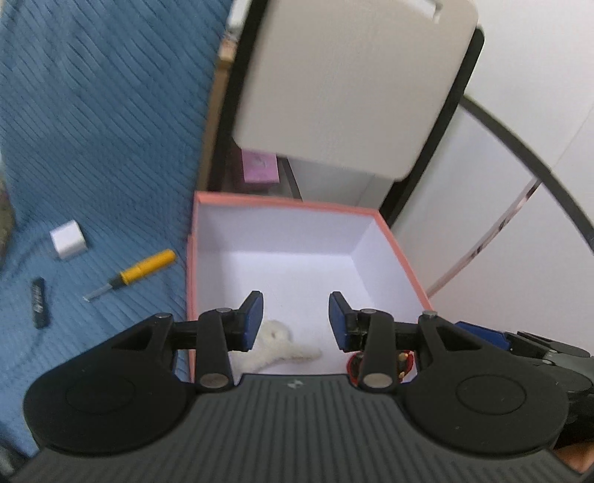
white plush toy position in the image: (277, 347)
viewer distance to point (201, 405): 51 millimetres.
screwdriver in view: Yes.
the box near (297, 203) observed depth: 413 millimetres.
